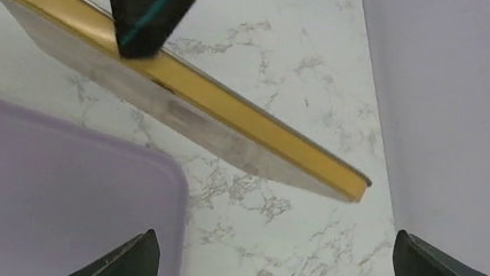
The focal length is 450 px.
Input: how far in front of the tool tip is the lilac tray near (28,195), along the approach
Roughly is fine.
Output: 14 centimetres.
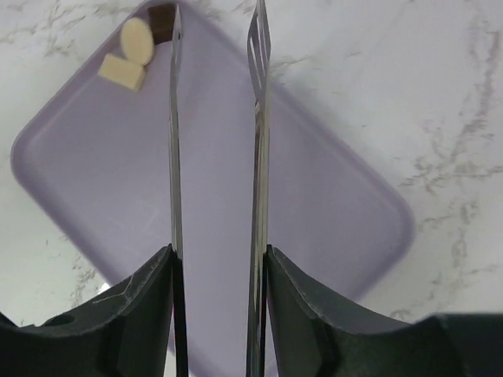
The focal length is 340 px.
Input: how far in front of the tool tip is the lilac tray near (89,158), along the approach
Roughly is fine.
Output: 15 centimetres.
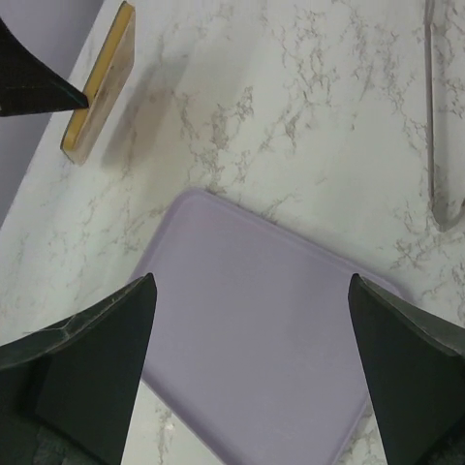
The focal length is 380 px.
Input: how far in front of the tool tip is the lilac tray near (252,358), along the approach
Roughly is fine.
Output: 7 centimetres.
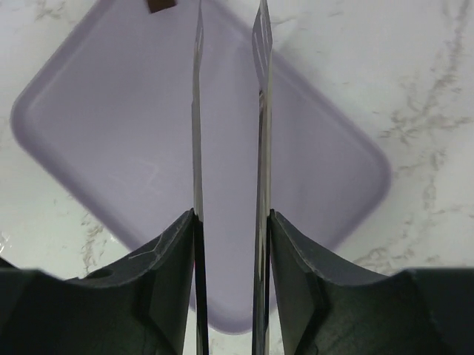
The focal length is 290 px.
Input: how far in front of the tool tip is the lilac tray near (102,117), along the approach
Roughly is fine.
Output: 14 centimetres.
